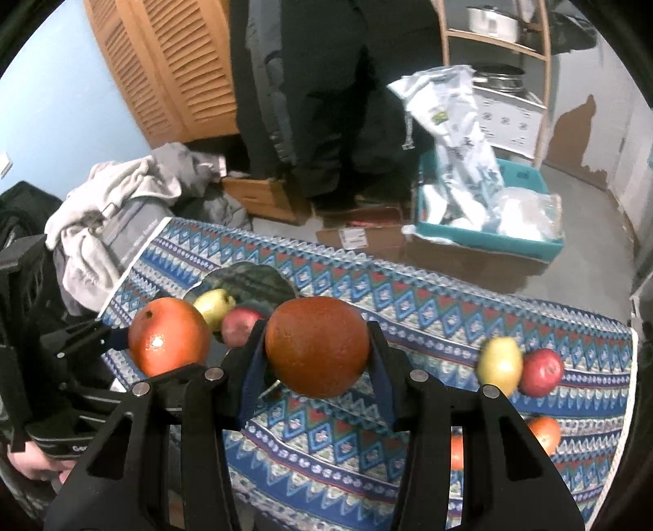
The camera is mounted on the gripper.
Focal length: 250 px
Of the point at (230, 132) and the point at (331, 184), the one sitting further away is the point at (230, 132).
The depth of the point at (335, 229) is 746 mm.
The point at (320, 268) sits 411 mm from the camera.
In the real scene, the point at (230, 132) and the point at (331, 184) are separated by 425 mm, point to point.
The point at (201, 335) has a depth from the camera of 157 mm.
The camera sees the point at (241, 273) at a depth of 455 mm.
The point at (501, 206) appears at a camera distance of 412 mm.
